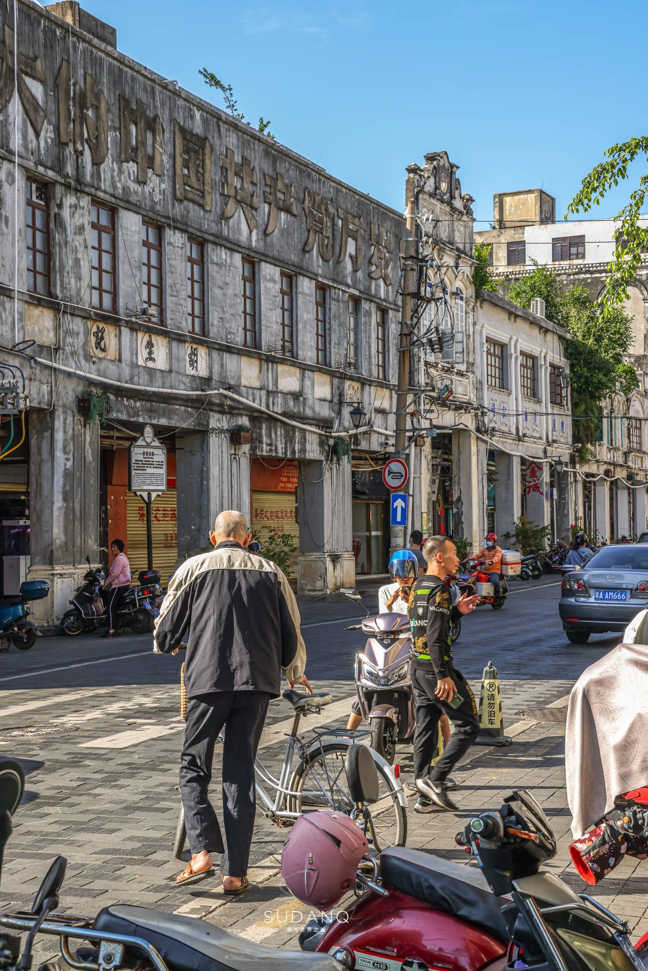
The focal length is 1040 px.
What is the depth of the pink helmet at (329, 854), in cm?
309.0
